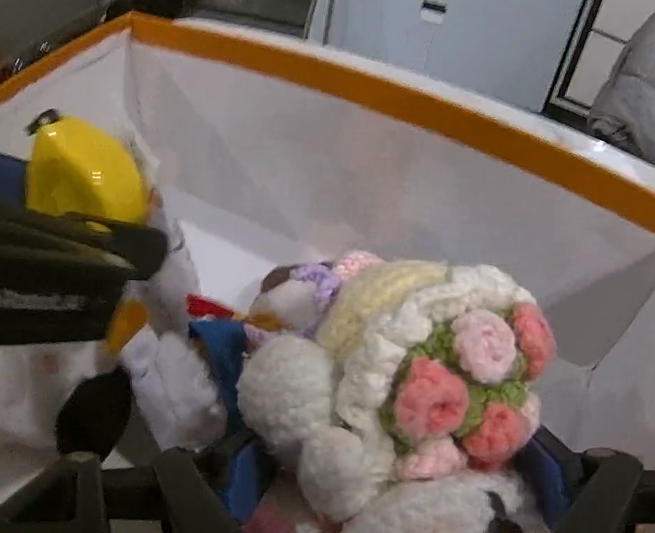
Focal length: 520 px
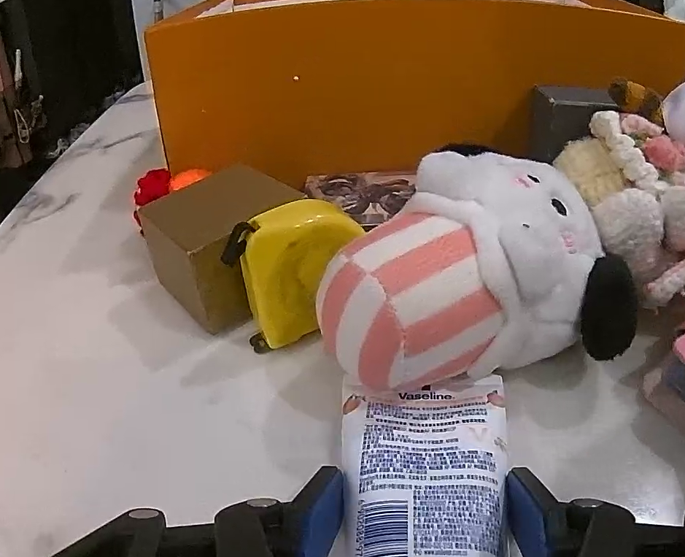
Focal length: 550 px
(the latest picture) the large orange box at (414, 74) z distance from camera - 251 millimeters
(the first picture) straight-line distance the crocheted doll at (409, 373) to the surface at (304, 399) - 21 millimeters
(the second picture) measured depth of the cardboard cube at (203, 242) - 196 millimeters
